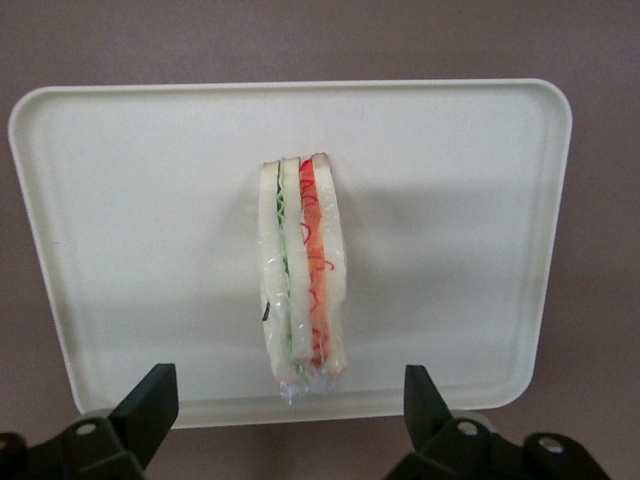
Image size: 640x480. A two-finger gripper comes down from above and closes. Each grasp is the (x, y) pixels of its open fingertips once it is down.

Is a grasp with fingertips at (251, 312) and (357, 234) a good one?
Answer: Yes

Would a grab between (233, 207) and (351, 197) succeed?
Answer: No

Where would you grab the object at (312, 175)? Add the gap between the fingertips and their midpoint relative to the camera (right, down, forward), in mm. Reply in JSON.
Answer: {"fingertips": [[245, 286], [360, 281]], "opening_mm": 73, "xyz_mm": [-12, 25, 249]}

